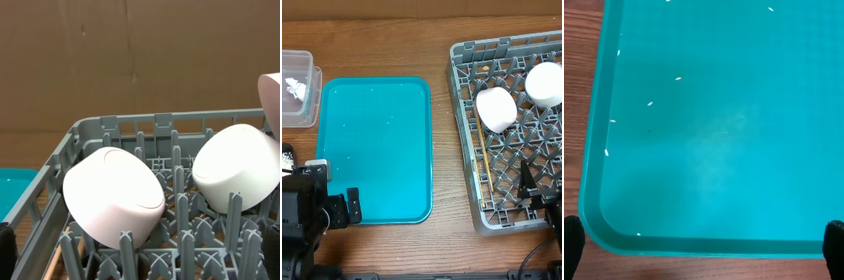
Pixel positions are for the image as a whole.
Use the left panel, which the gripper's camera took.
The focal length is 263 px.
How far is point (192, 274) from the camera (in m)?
0.228
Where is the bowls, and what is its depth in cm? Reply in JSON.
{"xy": [114, 195], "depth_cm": 24.5}
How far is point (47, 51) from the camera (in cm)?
59.3
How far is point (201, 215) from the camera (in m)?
0.357
